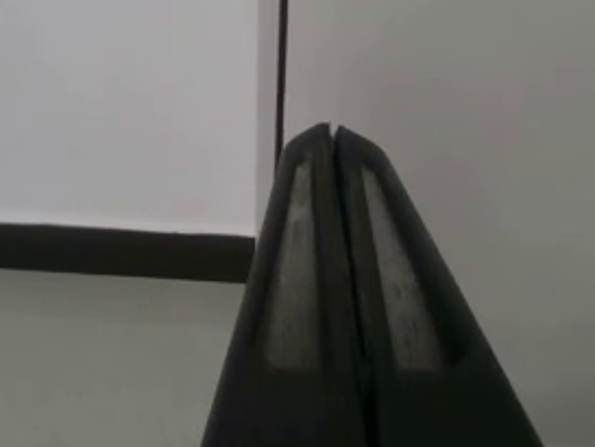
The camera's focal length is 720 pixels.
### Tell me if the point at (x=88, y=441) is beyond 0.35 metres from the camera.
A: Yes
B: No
A: Yes

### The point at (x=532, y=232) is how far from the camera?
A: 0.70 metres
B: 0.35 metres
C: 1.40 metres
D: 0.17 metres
B: 0.35 metres

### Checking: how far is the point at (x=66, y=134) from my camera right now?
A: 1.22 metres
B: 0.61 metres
B: 0.61 metres

